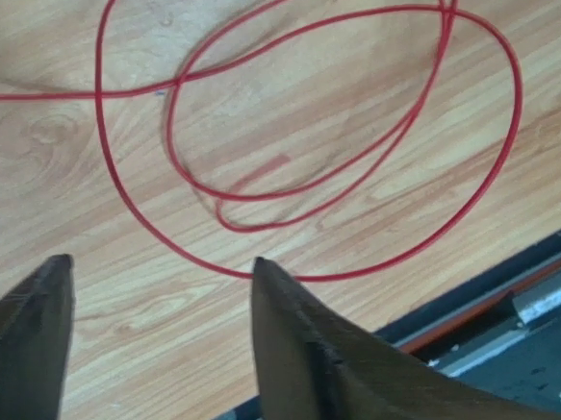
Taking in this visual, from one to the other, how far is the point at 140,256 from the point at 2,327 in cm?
14.8

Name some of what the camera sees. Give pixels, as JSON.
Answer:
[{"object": "red cable", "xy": [179, 80]}]

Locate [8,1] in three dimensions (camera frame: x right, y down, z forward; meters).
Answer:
(-0.083, -0.064, 0.177)

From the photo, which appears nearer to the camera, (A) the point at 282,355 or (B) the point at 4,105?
(A) the point at 282,355

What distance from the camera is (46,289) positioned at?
0.367ft

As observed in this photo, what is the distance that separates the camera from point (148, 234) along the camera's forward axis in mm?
236

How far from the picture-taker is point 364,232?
284 millimetres

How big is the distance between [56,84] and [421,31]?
0.139 m

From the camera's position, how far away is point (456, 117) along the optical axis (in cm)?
27.7

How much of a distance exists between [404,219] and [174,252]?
10.6cm

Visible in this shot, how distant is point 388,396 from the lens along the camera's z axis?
0.248ft

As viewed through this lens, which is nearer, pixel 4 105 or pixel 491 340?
pixel 4 105

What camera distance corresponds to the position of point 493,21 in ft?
0.860

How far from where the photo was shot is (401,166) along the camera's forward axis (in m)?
0.276

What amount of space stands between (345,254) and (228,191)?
0.227ft

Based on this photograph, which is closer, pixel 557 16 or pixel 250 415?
pixel 557 16

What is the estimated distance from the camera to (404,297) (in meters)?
0.315

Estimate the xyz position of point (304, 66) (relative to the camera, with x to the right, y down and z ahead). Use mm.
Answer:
(8, -53, 233)
